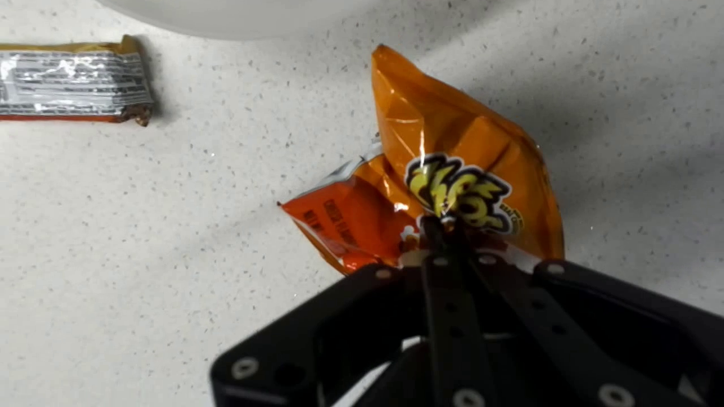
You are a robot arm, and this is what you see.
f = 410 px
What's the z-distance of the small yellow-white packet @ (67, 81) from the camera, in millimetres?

Approximately 219 millimetres.

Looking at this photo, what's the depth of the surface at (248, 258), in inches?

Approximately 11 inches.

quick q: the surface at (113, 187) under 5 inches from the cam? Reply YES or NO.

NO.

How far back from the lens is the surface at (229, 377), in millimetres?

Approximately 82 millimetres.

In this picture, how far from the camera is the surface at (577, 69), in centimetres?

Approximately 23 centimetres.

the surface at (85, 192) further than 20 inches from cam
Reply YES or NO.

NO.

